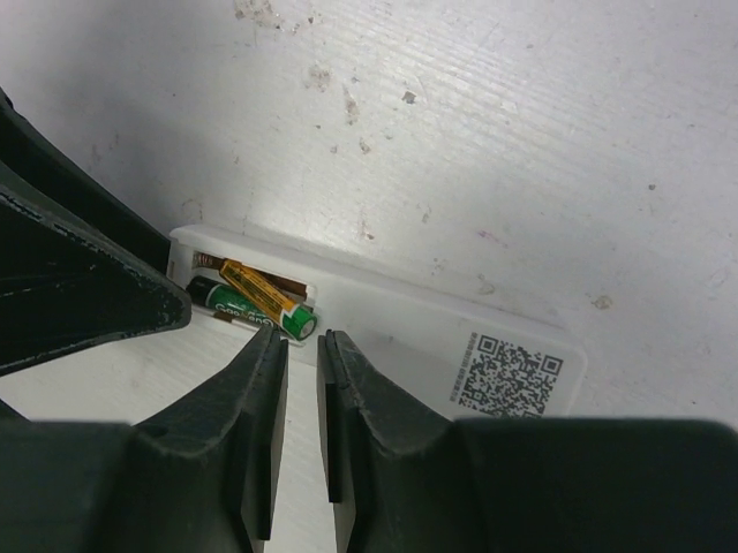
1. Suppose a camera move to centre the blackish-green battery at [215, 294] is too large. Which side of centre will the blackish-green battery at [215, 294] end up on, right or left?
right
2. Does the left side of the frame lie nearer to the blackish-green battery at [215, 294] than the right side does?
yes
